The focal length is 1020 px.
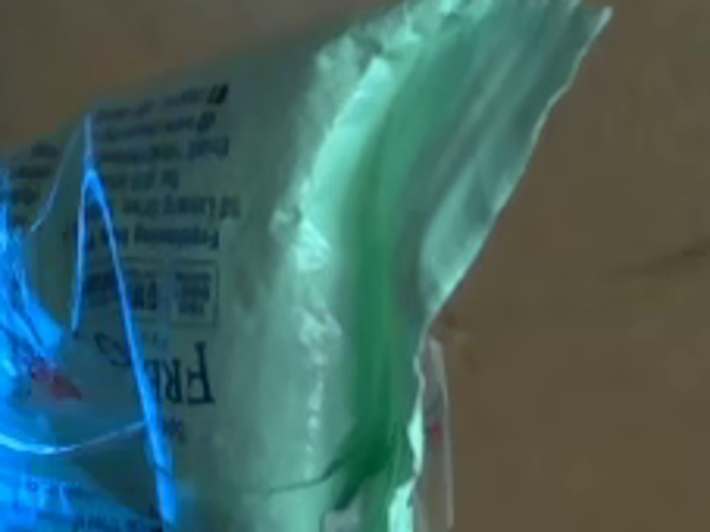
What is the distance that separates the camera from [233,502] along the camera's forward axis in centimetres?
7.1

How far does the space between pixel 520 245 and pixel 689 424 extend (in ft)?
0.23

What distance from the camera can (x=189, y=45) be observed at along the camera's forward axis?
0.20 meters

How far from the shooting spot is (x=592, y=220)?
22.1 cm

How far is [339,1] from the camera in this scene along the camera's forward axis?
0.635ft

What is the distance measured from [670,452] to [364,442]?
20.9 cm

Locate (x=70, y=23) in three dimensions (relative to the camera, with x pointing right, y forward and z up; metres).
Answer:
(-0.059, 0.203, 0.050)

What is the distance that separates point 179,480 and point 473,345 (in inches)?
7.16

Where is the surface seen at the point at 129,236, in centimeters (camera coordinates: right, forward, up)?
(-1.7, 7.5, 0.2)

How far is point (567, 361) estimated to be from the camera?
9.85 inches

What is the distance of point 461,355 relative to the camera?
253 millimetres

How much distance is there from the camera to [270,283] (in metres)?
0.07

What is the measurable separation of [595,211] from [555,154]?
0.02 meters

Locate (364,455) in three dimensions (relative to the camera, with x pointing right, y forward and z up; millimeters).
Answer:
(1, 76, -14)

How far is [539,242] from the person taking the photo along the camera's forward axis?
227 mm

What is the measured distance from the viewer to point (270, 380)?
0.07 m

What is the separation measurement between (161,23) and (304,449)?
147 mm

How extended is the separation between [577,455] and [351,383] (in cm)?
21.0
